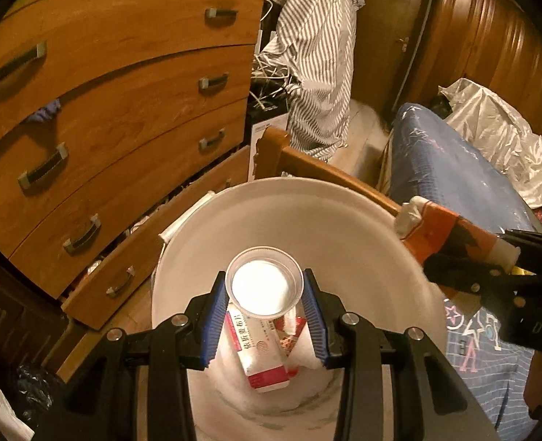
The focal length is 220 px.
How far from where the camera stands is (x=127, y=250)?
1.420ft

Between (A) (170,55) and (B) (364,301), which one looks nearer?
(B) (364,301)

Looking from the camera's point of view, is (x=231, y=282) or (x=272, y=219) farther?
(x=272, y=219)

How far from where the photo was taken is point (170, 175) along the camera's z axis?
1.581 ft

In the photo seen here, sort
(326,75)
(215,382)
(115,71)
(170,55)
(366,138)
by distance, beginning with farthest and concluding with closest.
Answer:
(366,138) > (326,75) > (170,55) > (115,71) > (215,382)

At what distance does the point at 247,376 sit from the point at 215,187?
21.77 inches

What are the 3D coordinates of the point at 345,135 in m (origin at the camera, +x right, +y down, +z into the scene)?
(0.462, -0.527, 1.270)

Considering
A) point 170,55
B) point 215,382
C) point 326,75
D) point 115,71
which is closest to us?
point 215,382

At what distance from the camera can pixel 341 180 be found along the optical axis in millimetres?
241

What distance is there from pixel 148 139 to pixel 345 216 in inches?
14.92

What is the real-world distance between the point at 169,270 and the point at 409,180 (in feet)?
1.463

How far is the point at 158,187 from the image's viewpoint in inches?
18.39

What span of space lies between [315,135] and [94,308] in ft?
3.469

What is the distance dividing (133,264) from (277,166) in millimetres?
434

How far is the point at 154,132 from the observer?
0.372 metres

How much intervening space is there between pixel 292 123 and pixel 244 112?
26.9 cm

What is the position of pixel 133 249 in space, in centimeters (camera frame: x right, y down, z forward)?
(-31.9, 6.4, 44.8)

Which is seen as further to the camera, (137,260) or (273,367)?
(137,260)

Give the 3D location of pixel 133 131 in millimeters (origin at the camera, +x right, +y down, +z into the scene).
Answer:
(-244, -163, 325)

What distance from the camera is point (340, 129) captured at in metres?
1.211

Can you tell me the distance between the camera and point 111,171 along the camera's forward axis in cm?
32.4

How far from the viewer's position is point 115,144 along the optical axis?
303 millimetres

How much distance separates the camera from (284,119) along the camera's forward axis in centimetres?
78.0
